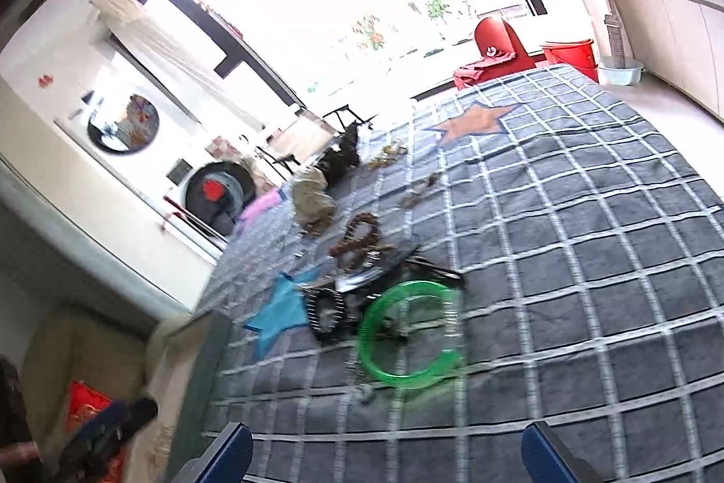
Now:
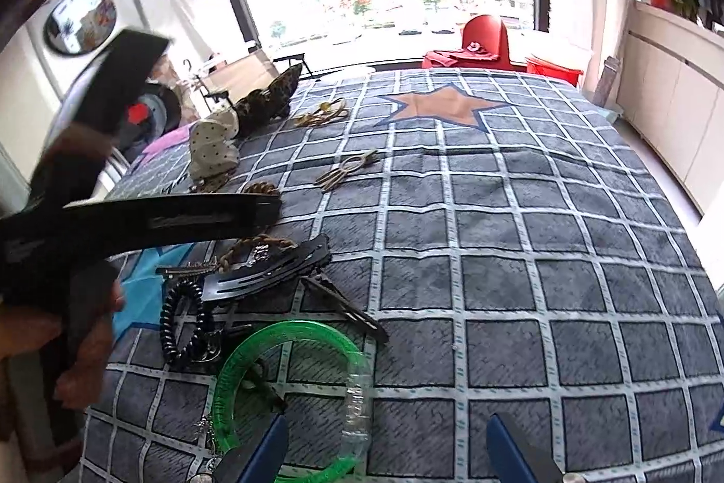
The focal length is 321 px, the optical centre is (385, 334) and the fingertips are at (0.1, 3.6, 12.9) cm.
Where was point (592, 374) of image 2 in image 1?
[608, 270]
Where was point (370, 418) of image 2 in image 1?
[464, 331]
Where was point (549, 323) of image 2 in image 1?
[571, 246]
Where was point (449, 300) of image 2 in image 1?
[501, 251]
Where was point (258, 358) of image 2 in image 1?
[386, 316]
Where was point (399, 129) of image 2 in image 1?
[446, 152]
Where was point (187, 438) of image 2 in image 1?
[339, 383]
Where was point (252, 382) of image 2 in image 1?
[383, 332]
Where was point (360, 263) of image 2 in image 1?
[442, 246]
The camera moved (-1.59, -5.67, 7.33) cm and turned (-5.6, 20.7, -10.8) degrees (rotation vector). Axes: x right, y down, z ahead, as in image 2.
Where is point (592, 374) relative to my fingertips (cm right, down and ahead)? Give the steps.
In image 1: (608, 270)
Lens distortion: too large to triangulate
Estimated depth ≈ 12.8 cm
Right of the camera ≈ 9.8 cm
Down from the camera ≈ 1.9 cm
Offset = (right, down, depth) − fingertips = (9.8, 1.9, 12.8) − (0.1, 3.6, 12.9) = (9.7, -1.7, -0.1) cm
Between the fingers? no
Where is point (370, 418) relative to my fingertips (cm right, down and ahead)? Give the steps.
In image 1: (464, 331)
Lens distortion: small
With the camera's turn undone = (464, 331) rotated by (5.6, -20.7, 10.8) degrees = (349, 303)
Parallax in y = 303 − 418 = -115 px
Pixels from centre = 303 − 334 = -31 px
Depth = (focal length × move down − pixels from centre × move ahead) / parallax = (321 × (-5.67) − (-31) × 7.33) / (-115) = (-1820.07 − (-227.23)) / (-115) = -1592.84 / (-115) = 13.9 cm
Right of the camera = (x − centre x) × depth / focal length = (370 − 385) × 13.9 / 321 = -0.6 cm
Down from the camera = (y − centre y) × depth / focal length = (418 − 334) × 13.9 / 321 = 3.6 cm
Offset = (right, down, depth) − fingertips = (-0.6, 3.6, 13.9) − (0.1, 3.6, 12.9) = (-0.7, 0.0, 1.0) cm
Between the fingers? maybe
